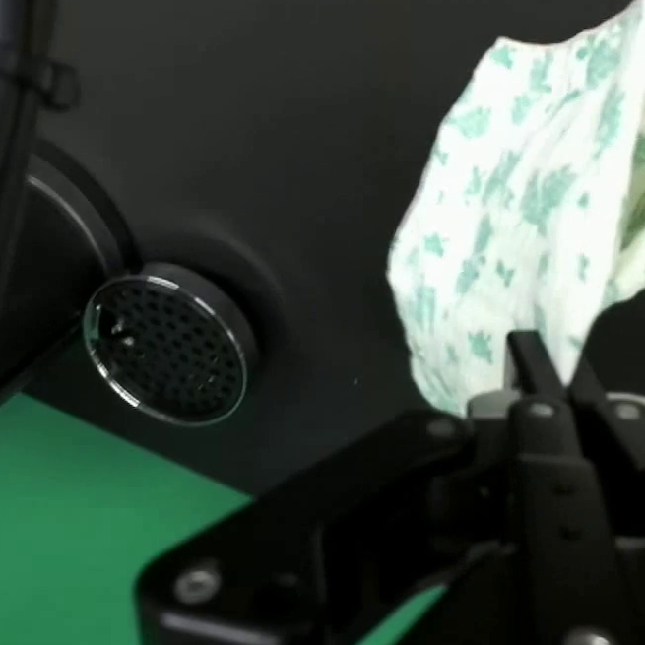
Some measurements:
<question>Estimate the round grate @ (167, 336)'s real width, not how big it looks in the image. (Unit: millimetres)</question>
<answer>87 millimetres.</answer>
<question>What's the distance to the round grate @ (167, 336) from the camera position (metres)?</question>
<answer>0.360 metres.</answer>
